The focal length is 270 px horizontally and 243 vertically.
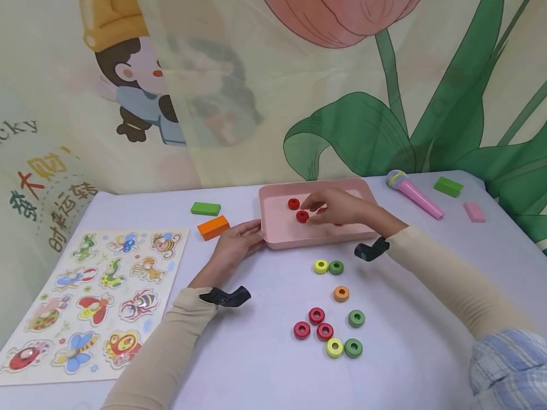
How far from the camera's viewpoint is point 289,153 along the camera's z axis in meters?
0.647

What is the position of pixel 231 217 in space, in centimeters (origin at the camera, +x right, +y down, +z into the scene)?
(-9.6, 3.1, 65.1)

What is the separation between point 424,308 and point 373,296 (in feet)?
0.312

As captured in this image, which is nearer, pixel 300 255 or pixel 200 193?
pixel 300 255

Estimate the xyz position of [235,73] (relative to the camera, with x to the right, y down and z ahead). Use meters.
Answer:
(-0.067, -0.262, 0.494)

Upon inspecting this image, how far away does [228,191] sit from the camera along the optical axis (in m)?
0.726

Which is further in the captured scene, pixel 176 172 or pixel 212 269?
pixel 176 172

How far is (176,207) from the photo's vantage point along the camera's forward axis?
2.239 ft

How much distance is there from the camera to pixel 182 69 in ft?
1.604

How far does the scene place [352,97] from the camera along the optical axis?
537mm

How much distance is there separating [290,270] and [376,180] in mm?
372

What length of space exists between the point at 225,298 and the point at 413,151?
0.575 m

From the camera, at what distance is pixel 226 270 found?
0.468 metres

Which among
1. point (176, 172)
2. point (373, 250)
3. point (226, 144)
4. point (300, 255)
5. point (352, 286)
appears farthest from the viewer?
point (176, 172)

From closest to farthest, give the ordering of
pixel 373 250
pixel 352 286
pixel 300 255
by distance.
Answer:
pixel 373 250 → pixel 352 286 → pixel 300 255

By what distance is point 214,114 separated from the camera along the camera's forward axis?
21.99 inches

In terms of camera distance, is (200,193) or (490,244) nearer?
(490,244)

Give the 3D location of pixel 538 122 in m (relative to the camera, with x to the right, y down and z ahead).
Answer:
(0.598, -0.209, 0.535)

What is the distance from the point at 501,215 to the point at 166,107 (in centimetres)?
79.7

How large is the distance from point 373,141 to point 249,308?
1.638 feet

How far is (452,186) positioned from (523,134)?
0.201 metres

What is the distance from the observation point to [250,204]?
68.5cm

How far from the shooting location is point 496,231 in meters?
0.558
